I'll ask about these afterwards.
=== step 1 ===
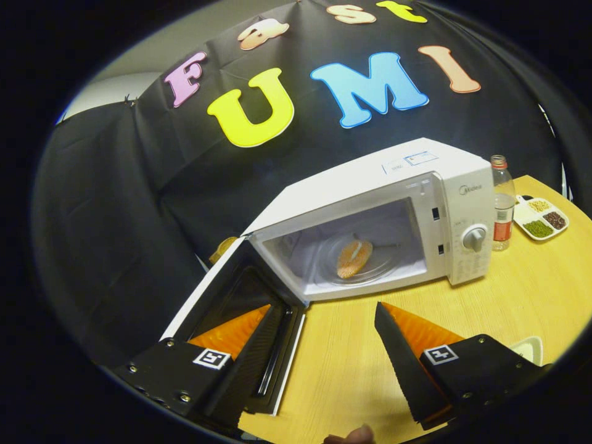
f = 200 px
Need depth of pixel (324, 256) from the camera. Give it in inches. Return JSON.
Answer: {"value_in": 19.2}
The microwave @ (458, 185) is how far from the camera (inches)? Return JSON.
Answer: {"value_in": 6.8}
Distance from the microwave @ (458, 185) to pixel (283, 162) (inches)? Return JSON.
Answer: {"value_in": 23.2}
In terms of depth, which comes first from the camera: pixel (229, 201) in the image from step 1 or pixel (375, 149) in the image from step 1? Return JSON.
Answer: {"value": "pixel (375, 149) in the image from step 1"}
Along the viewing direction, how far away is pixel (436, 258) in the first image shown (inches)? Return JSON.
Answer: {"value_in": 10.5}
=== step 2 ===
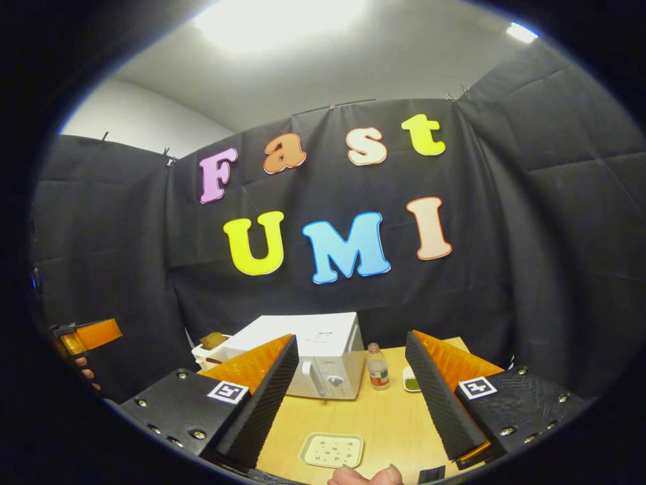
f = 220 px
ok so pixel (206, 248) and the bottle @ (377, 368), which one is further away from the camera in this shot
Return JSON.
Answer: {"value": "pixel (206, 248)"}
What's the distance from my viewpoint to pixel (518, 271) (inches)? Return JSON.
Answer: {"value_in": 20.8}
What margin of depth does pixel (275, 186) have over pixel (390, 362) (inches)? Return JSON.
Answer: {"value_in": 13.4}
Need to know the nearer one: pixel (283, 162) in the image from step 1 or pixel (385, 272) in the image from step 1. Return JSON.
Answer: {"value": "pixel (385, 272) in the image from step 1"}
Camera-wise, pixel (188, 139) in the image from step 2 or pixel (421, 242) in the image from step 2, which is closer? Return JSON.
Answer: {"value": "pixel (421, 242) in the image from step 2"}
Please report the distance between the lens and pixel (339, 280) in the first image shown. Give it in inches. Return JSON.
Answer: {"value_in": 15.3}
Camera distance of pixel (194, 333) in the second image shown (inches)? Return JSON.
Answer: {"value_in": 37.8}
